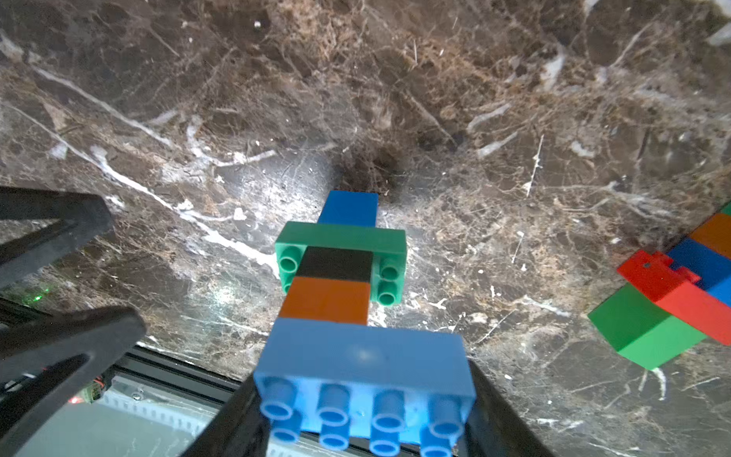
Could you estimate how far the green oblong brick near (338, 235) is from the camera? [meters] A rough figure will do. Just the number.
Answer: 0.13
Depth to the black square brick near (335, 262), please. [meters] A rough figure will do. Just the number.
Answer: 0.12
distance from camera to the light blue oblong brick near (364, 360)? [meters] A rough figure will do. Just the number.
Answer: 0.08
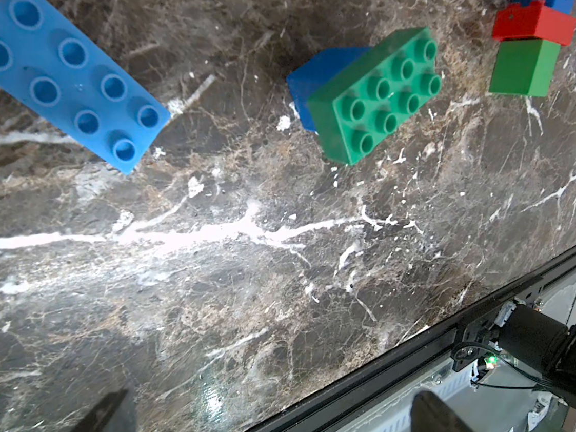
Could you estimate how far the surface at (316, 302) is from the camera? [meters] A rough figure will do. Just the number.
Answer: 0.27
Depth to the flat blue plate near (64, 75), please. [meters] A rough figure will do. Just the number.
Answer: 0.12
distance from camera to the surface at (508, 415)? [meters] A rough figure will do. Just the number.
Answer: 0.67
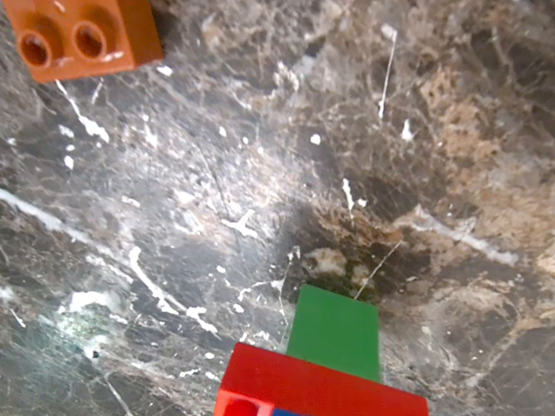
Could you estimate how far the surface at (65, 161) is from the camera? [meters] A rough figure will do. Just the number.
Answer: 0.17
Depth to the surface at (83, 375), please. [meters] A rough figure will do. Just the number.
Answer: 0.21
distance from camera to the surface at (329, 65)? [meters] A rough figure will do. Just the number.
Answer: 0.13
